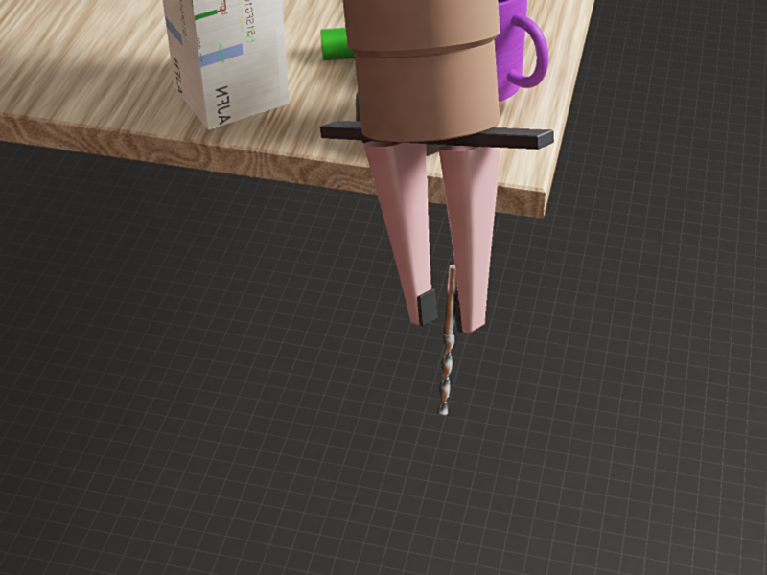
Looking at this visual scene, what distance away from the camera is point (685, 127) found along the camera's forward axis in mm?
2344

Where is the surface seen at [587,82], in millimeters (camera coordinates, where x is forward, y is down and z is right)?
(2449, -380, 379)

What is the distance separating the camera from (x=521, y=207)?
102.1 centimetres

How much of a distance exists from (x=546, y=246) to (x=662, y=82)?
0.525 metres

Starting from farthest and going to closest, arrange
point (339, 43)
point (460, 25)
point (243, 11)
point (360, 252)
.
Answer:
point (360, 252) > point (339, 43) > point (243, 11) > point (460, 25)

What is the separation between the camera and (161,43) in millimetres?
1158

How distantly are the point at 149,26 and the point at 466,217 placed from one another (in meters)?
0.680

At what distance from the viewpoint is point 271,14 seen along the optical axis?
1.025 metres

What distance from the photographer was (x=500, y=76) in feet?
3.515

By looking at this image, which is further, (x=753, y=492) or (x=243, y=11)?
(x=753, y=492)

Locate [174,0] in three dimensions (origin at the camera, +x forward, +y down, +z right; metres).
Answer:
(1.022, -0.223, -0.162)

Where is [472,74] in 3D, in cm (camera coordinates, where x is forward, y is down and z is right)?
(55.8, -9.0, 3.8)

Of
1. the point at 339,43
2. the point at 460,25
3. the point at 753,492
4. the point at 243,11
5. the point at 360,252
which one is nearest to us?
the point at 460,25

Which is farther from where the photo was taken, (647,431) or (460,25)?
(647,431)

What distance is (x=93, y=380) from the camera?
1.908 metres

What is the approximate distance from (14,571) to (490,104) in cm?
128.9

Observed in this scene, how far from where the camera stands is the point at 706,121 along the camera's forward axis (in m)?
2.358

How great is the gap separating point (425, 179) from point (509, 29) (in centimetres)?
46.7

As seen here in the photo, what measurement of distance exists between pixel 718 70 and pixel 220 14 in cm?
166.8

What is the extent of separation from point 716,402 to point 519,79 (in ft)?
3.078

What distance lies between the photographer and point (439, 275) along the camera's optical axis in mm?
2066

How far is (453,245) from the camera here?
1.932 feet
